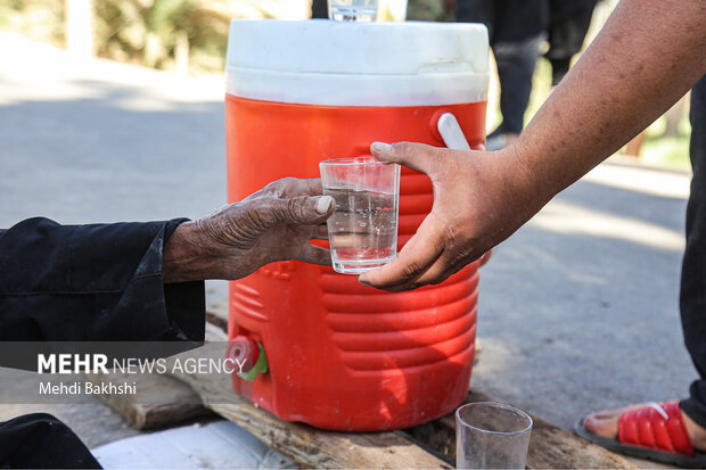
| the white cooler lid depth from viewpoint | 1.24 metres |
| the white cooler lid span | 0.28 metres |
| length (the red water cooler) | 0.45 metres |
